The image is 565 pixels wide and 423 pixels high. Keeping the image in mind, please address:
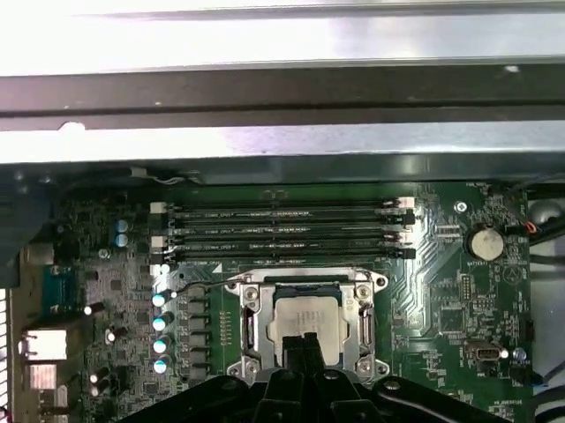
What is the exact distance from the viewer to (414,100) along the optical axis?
0.07 meters

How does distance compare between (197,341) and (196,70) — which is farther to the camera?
(197,341)

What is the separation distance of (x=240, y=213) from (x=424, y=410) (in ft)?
0.50

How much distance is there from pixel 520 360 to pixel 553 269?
6.7cm

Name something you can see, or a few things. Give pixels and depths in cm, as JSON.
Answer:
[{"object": "cpu", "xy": [305, 320], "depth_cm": 21.3}]

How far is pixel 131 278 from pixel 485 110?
214 millimetres

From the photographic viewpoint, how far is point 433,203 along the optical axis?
0.22 meters

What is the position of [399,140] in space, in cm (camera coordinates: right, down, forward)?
(2.5, -1.6, 7.3)

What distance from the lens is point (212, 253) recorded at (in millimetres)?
222

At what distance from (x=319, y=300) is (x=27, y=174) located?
6.52 inches

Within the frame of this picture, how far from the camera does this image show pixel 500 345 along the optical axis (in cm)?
21.9

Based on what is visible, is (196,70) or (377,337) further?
(377,337)

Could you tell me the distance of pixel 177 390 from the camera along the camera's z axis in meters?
0.22

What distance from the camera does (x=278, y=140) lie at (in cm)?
7.4

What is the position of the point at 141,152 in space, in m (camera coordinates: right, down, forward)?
(-0.030, -0.014, 0.075)

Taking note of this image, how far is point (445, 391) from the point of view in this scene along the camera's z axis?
0.22m

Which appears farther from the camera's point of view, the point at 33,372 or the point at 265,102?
the point at 33,372

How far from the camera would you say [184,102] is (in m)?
0.07
